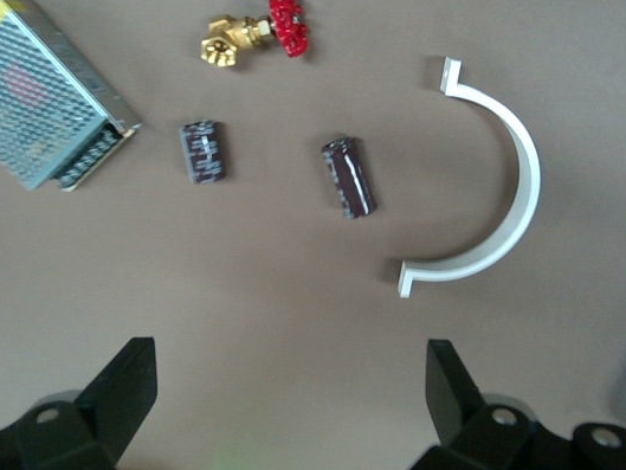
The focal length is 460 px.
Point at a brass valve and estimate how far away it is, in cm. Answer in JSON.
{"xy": [233, 34], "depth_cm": 33.0}
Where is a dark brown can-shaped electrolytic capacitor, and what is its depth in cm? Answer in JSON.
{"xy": [341, 153], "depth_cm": 36.2}
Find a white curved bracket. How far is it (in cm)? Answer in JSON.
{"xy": [472, 262], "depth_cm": 38.5}
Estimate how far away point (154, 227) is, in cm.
41.6
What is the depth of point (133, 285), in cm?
43.7
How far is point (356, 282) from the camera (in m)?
0.42
